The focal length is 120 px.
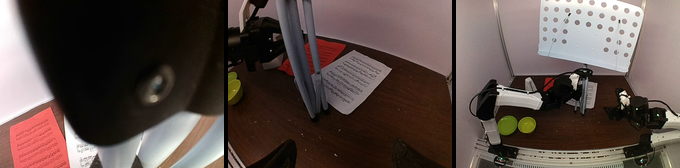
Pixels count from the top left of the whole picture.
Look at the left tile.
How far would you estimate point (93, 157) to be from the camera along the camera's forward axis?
10.90 inches

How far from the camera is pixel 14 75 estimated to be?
34.1cm

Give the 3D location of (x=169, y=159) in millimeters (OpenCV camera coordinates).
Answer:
(148, 195, 255)

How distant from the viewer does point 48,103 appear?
448 mm

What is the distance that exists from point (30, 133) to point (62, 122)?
0.437 feet

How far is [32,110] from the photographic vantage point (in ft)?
1.357

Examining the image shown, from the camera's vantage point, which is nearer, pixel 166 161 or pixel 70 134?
pixel 166 161

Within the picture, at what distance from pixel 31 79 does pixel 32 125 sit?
7.27 inches

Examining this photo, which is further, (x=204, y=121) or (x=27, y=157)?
(x=204, y=121)

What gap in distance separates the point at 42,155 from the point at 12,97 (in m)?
0.289

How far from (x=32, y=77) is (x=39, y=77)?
0.032 m

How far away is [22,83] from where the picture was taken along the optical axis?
0.376 m

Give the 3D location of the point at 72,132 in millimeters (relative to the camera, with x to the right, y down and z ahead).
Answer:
(-135, 143, 339)

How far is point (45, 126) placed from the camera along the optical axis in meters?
0.351

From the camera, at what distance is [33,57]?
36.6 cm

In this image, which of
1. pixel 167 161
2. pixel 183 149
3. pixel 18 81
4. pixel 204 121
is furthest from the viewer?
pixel 18 81

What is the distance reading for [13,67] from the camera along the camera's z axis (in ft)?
1.077

